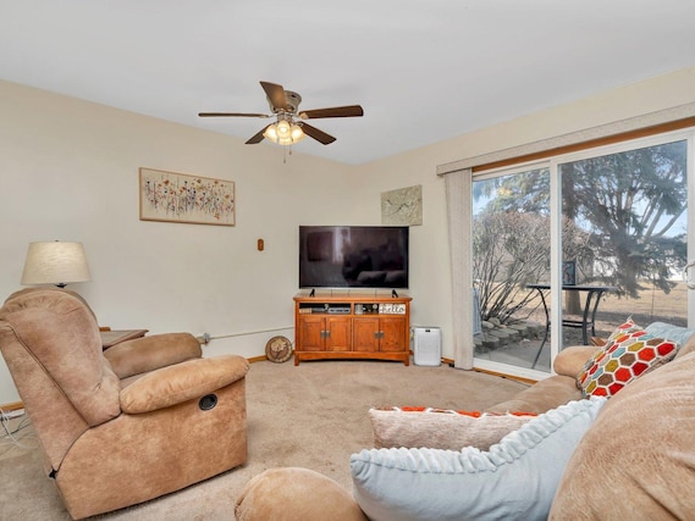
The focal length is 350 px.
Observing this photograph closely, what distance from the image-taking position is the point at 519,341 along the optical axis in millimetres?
3439

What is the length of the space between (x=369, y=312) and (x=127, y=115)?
119 inches

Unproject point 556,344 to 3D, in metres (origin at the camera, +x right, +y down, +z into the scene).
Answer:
(1.86, 0.75, 3.12)

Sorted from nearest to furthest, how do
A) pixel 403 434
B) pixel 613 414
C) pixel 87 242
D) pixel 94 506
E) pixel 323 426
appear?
pixel 613 414 < pixel 403 434 < pixel 94 506 < pixel 323 426 < pixel 87 242

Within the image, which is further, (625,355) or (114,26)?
(114,26)

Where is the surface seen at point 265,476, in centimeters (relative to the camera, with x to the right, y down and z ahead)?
(-16, 41, 66)

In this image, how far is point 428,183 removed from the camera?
401 centimetres

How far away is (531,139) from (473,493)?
131 inches

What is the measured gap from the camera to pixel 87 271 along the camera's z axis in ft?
7.81

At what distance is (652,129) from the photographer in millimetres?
2583

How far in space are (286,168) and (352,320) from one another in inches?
77.4

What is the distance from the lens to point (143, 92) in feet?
8.91

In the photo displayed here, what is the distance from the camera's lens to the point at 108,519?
145 cm

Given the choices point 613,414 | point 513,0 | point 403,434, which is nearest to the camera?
point 613,414

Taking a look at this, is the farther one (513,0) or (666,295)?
(666,295)

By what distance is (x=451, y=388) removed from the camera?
3.05 meters

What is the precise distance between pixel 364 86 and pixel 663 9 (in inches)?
68.4

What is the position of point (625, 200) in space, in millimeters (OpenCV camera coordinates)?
(2186, -470, 2763)

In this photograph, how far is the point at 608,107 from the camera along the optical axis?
273cm

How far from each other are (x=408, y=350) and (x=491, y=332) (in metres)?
0.88

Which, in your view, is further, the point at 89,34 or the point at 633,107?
the point at 633,107

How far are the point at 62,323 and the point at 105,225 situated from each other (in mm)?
2062

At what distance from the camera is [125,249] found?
305cm
